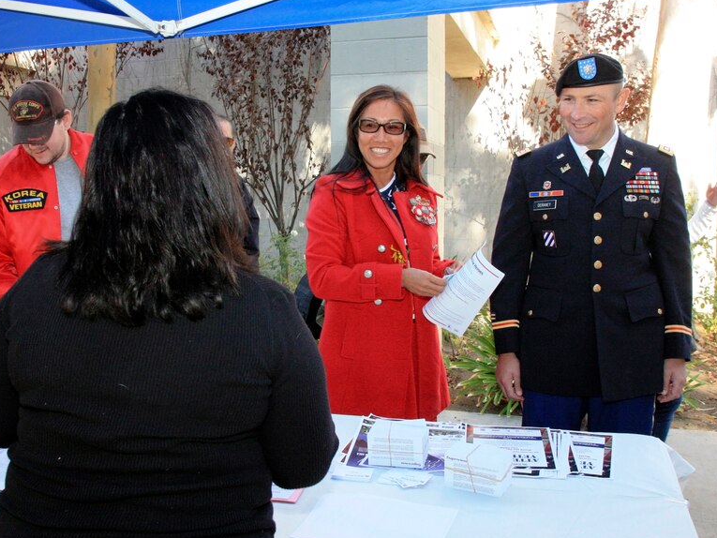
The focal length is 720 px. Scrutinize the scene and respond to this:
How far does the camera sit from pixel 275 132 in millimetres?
7692

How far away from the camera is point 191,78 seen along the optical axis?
8135 mm

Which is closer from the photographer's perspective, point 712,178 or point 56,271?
point 56,271

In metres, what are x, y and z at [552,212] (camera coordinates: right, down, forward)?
(0.70, -0.21, 2.67)

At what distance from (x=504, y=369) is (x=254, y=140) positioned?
17.7ft

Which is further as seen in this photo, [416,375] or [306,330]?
[416,375]

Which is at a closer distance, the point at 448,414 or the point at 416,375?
the point at 416,375

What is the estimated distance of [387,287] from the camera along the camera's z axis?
8.55 feet

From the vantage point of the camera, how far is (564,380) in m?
2.66

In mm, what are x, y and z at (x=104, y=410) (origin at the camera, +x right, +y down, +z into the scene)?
(-397, 222, 1096)

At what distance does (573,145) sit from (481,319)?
11.0 feet

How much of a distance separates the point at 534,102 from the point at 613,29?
102cm

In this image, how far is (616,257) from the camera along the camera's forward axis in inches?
103

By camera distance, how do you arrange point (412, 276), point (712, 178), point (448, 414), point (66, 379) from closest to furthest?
1. point (66, 379)
2. point (412, 276)
3. point (448, 414)
4. point (712, 178)

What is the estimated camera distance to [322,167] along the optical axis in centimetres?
730

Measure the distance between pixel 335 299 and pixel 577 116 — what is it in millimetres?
1099

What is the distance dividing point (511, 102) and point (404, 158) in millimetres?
5322

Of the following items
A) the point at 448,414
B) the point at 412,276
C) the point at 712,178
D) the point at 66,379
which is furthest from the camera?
the point at 712,178

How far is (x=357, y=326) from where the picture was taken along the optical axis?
2782 millimetres

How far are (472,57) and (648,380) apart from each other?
5.41 m

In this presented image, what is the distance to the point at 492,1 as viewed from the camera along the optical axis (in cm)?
274

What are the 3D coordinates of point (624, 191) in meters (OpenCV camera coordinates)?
(0.94, -0.28, 2.63)

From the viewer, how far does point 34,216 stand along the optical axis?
9.34 feet
